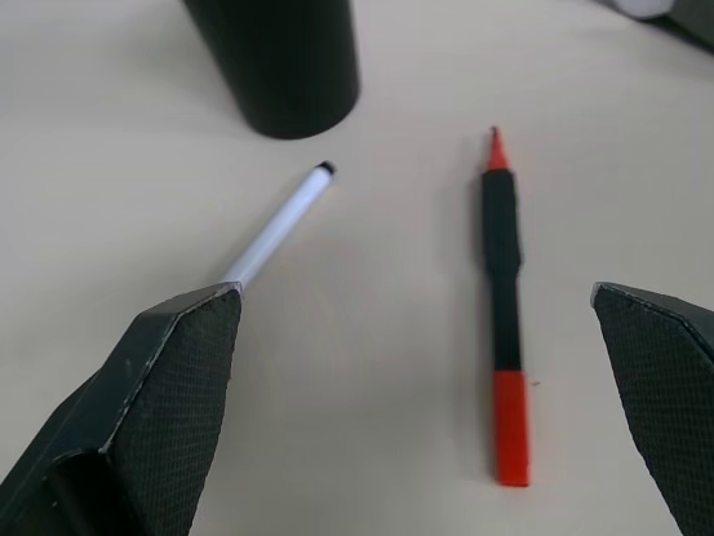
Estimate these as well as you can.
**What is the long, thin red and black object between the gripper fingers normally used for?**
Writing or drawing

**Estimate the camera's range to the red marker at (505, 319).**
17.0 centimetres.

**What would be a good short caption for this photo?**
Robot gripper above two pens on a pale surface

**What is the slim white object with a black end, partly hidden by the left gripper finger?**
It looks like a white marker or pen.

